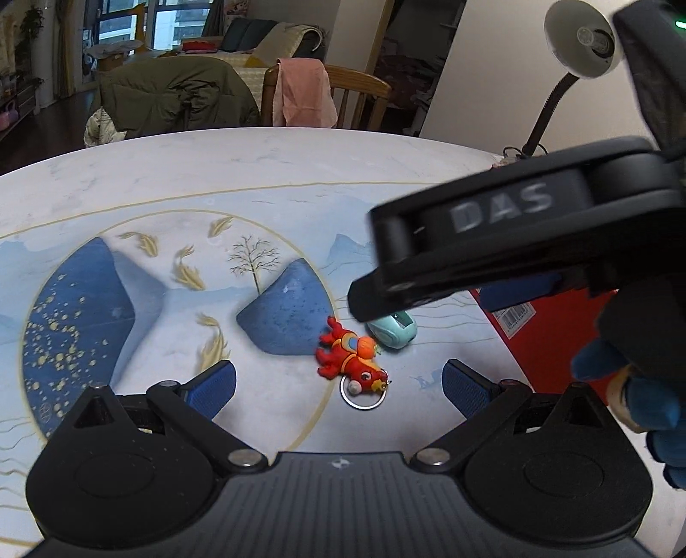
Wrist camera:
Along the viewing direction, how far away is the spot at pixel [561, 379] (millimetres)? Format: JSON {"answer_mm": 201}
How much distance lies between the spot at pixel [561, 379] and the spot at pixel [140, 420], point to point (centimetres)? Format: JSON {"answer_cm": 26.7}
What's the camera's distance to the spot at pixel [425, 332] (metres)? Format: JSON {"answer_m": 0.246}
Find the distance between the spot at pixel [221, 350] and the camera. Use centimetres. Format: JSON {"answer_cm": 19.6}
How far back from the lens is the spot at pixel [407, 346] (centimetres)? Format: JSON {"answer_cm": 23.2}
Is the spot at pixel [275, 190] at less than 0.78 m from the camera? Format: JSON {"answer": true}
